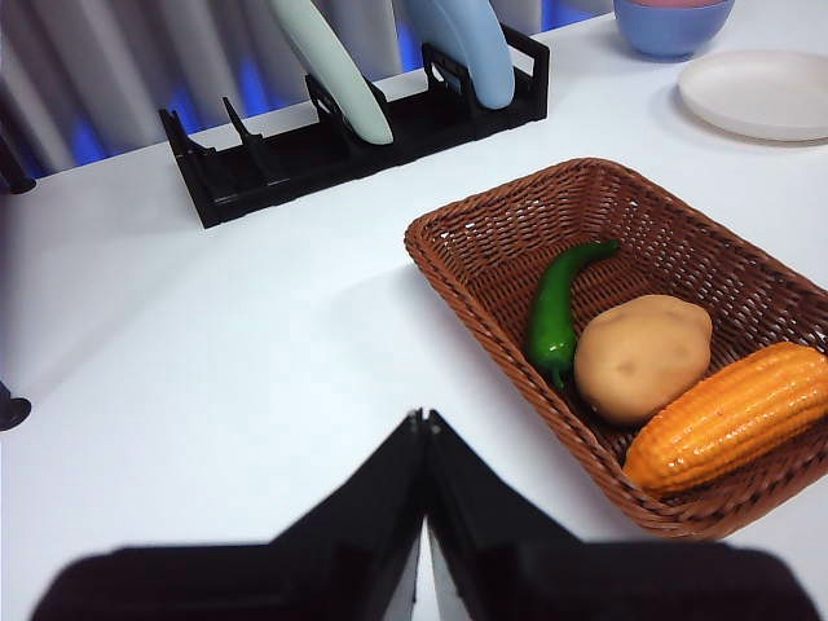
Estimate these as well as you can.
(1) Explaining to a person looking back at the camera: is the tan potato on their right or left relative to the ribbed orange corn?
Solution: right
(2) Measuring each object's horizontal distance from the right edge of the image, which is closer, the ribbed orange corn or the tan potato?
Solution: the ribbed orange corn
